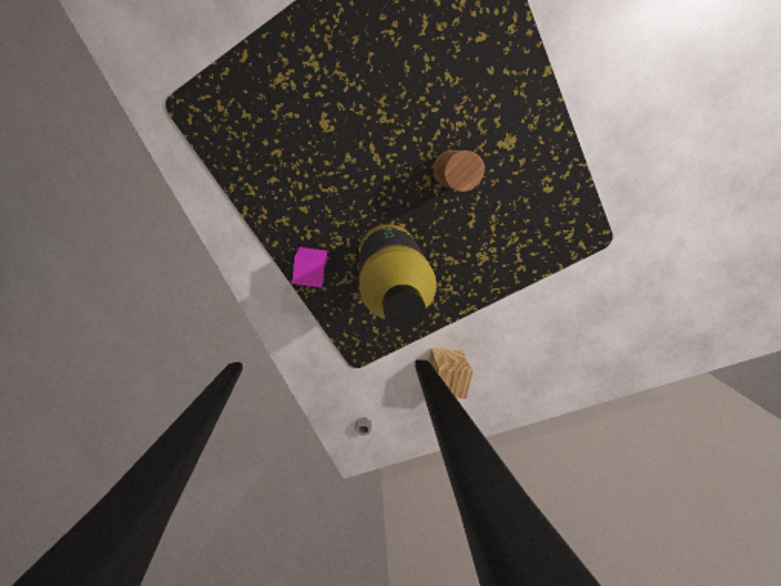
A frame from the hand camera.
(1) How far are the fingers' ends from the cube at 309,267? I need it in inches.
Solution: 7.5 inches.
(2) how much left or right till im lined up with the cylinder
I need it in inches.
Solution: Right by 4.2 inches.
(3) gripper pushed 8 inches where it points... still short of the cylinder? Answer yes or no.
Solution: No.
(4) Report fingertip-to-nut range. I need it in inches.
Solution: 13.7 inches.
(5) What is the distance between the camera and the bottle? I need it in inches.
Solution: 9.3 inches.
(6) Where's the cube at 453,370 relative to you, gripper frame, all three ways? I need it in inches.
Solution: Right by 4.9 inches, then down by 5.5 inches, then forward by 7.2 inches.
